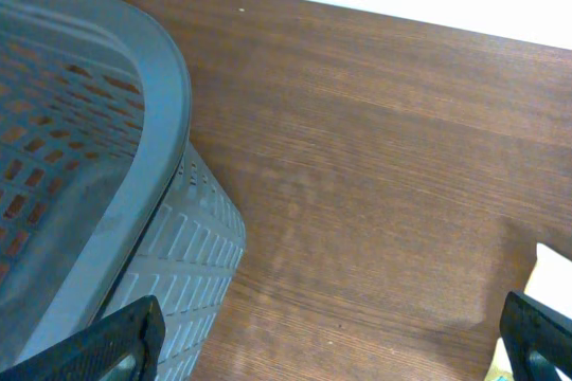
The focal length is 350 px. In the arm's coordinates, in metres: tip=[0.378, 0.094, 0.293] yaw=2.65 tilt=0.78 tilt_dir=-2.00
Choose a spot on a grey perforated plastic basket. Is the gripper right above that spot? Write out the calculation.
Grey perforated plastic basket: at (96, 158)
Going straight down, the gripper lands at: (350, 307)
Gap right in the image ≈ -0.300 m
Gap up in the image ≈ 0.165 m
Image right, in the arm's axes = (cos(yaw), sin(yaw)) = (cos(2.65), sin(2.65)) = (-0.882, 0.472)
Image up, in the arm's axes = (-sin(yaw), cos(yaw)) = (-0.472, -0.882)
Move = gap right × image right + gap up × image up = -0.300 × (-0.882, 0.472) + 0.165 × (-0.472, -0.882) = (0.187, -0.287) m
Target = tip + move = (0.378, 0.094) + (0.187, -0.287) = (0.565, -0.193) m
Distance to move = √(0.187² + (-0.287)²) = 0.343 m
Lined up (within 0.02 m)? 0.343 ≥ 0.02, so no
